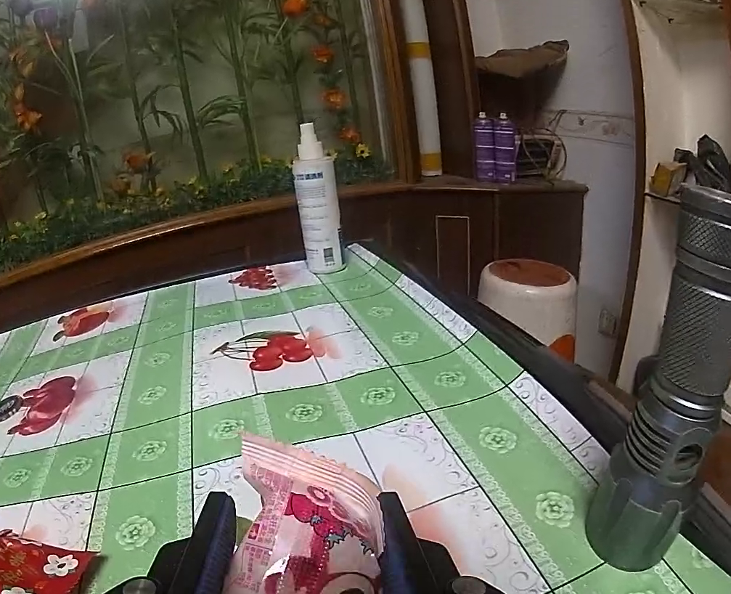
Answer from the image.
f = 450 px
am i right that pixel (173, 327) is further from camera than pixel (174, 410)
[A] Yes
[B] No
[A] Yes

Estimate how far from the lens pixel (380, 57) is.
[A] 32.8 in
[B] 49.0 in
[B] 49.0 in

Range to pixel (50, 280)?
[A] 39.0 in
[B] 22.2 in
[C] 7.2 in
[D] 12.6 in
[A] 39.0 in

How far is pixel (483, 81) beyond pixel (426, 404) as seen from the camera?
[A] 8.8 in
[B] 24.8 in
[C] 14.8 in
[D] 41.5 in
[D] 41.5 in

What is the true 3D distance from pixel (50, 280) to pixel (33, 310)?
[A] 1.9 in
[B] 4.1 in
[B] 4.1 in

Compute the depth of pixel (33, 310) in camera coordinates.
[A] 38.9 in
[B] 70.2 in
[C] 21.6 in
[A] 38.9 in

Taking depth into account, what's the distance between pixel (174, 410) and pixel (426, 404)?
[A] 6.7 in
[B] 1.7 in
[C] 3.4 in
[A] 6.7 in

